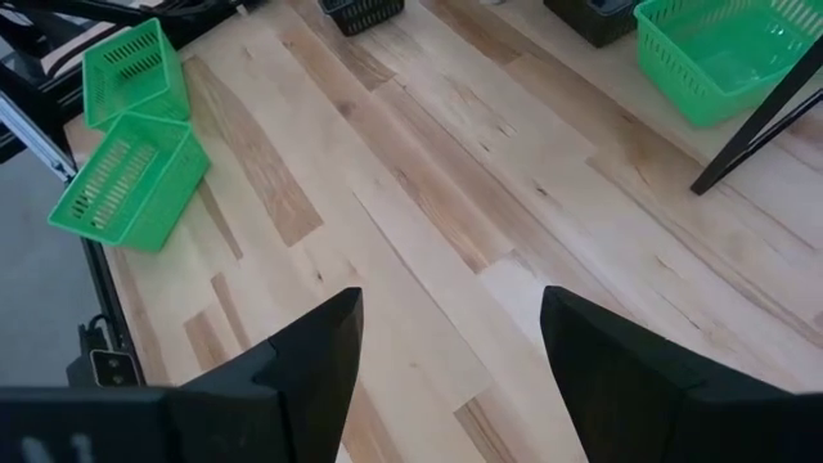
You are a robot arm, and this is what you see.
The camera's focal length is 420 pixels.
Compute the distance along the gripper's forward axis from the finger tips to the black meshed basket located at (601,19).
38.3 cm
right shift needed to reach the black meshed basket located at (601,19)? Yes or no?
yes
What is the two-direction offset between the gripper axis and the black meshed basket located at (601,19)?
right: 17.7 cm, up: 11.4 cm
